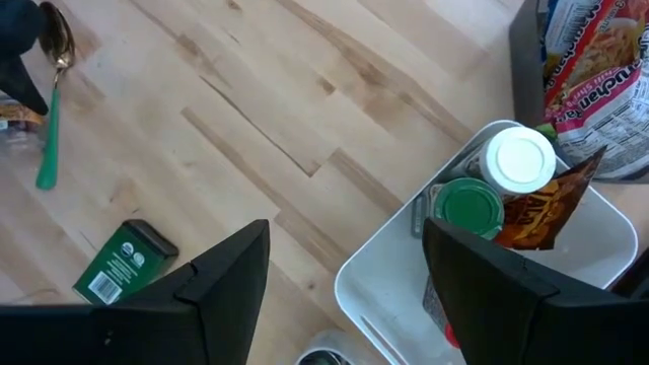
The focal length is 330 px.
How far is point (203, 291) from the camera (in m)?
0.06
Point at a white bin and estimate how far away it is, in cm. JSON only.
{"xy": [380, 274], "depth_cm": 31.7}
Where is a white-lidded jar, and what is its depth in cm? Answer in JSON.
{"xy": [522, 159], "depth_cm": 21.4}
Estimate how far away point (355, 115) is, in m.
0.34
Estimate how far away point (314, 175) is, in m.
0.34
